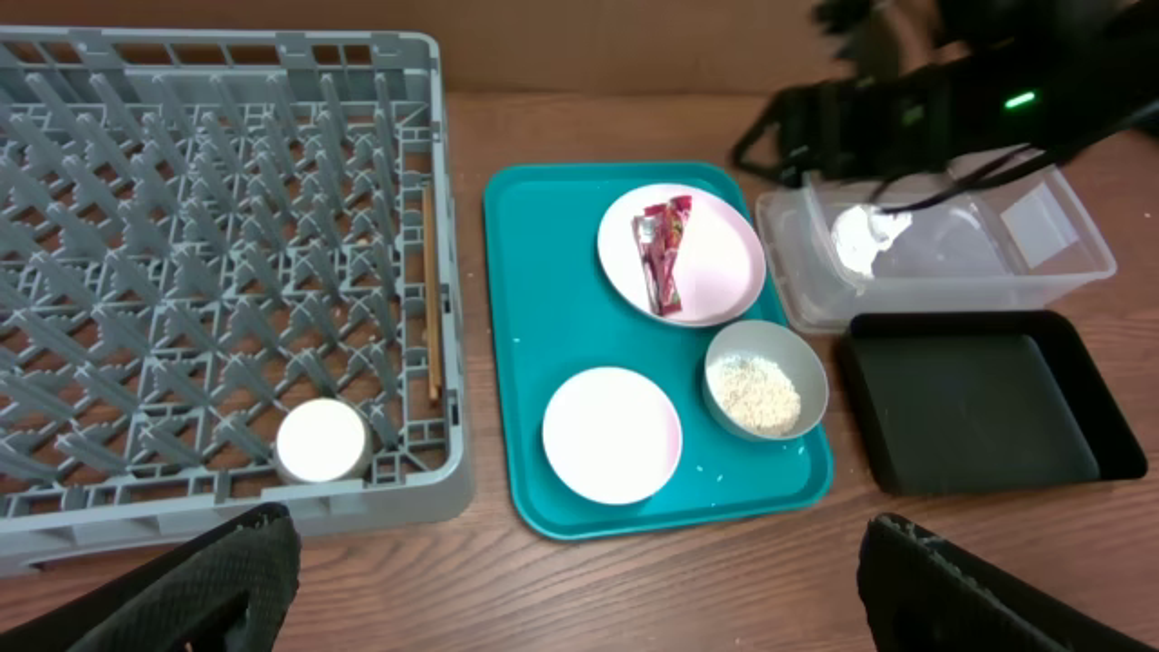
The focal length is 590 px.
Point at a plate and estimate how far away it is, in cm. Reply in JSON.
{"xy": [718, 272], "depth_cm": 64.8}
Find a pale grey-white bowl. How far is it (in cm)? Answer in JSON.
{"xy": [747, 337], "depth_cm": 58.7}
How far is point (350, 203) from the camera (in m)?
0.63
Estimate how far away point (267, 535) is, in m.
0.09
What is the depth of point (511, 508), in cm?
51.0
